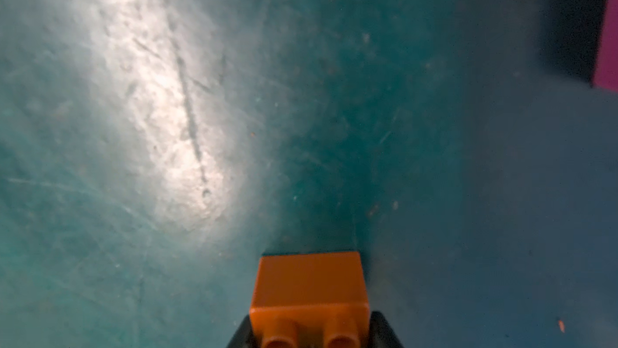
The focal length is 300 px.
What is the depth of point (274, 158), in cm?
8.0
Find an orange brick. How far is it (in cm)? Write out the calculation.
Pixel: (308, 312)
Opposite edges: (249, 310), (368, 304)
Size in pixels = √((368 − 249)² + (310 − 304)²) = 119 px
Physical size ≈ 3.2 cm
Distance = focal length × physical size ÷ size in pixels = 300 × 3.2 ÷ 119 = 8.1 cm
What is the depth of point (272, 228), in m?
0.089
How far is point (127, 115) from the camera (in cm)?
7.5
